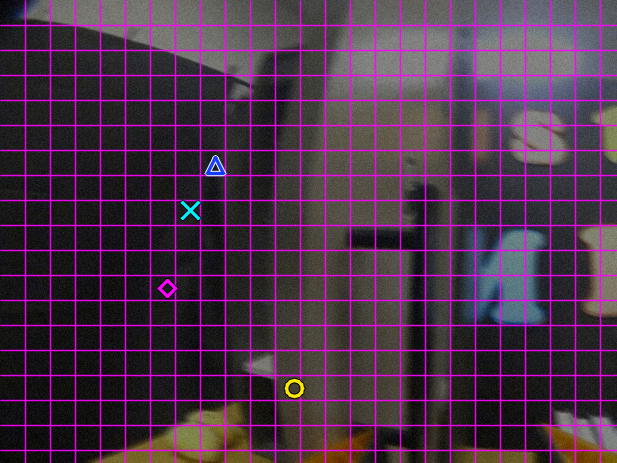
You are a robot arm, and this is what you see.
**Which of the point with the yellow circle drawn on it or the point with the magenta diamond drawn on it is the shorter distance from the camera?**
point with the yellow circle drawn on it

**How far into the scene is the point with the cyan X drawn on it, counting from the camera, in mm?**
1205

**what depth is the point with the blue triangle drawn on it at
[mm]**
1237

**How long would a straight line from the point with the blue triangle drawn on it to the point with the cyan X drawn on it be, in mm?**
191

